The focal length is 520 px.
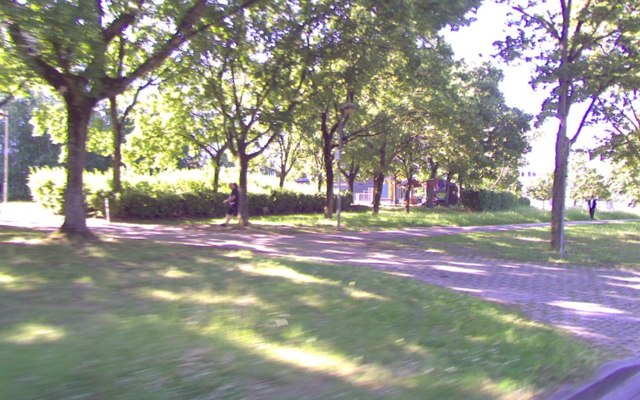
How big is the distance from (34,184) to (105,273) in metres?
17.7

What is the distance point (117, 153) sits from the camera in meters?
21.4

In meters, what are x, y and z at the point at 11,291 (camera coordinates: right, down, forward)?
(-3.81, 1.09, 6.14)

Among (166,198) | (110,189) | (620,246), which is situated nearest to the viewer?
(620,246)

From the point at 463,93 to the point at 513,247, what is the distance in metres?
18.2

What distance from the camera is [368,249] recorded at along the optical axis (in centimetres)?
1366

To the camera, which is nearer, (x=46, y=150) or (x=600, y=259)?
(x=600, y=259)

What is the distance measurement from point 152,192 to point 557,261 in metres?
17.2

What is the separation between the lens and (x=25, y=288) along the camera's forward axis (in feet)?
20.6

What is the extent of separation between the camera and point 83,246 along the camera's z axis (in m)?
10.3

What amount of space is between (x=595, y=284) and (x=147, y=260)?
26.4 ft

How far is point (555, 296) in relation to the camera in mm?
8554

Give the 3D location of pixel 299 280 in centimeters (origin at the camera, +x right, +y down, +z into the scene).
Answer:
(-31, 113, 761)

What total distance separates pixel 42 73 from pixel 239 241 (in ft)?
20.3

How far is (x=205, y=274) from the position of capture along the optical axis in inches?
314

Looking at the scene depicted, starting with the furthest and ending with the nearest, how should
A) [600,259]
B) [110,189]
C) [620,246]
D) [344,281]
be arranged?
[110,189], [620,246], [600,259], [344,281]

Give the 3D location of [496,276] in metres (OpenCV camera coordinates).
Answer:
(3.29, 1.39, 9.99)

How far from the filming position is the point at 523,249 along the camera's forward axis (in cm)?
1389

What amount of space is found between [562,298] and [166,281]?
609 centimetres

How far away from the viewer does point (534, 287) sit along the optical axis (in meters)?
9.15

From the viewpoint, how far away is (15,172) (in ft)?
149

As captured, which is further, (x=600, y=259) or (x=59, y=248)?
(x=600, y=259)

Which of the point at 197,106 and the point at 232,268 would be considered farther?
the point at 197,106
